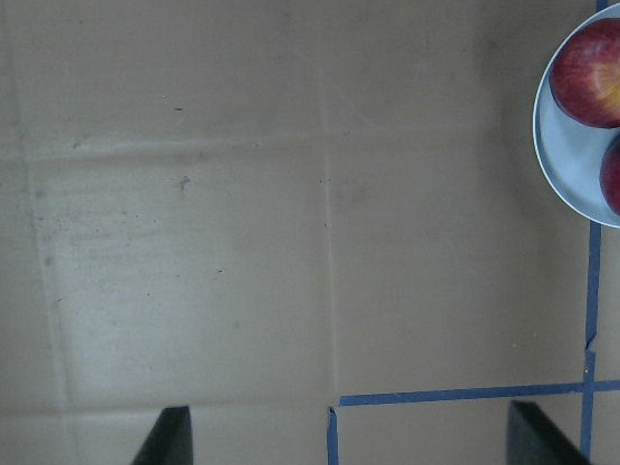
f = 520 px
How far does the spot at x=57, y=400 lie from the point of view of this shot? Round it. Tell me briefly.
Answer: I'd estimate 46 centimeters.
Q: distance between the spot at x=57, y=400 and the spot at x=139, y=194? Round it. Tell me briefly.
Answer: Around 20 centimeters.
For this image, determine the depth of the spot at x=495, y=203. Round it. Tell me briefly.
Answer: It's roughly 44 centimeters from the lens.
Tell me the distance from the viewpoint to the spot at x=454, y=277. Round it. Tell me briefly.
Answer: 45 centimeters, roughly.
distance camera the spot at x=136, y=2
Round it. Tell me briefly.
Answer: Around 41 centimeters.
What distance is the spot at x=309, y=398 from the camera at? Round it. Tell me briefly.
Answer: Around 47 centimeters.
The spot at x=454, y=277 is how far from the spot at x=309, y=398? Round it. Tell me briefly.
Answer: They're about 17 centimeters apart.
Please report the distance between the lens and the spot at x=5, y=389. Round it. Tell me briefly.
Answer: That's 46 centimeters.
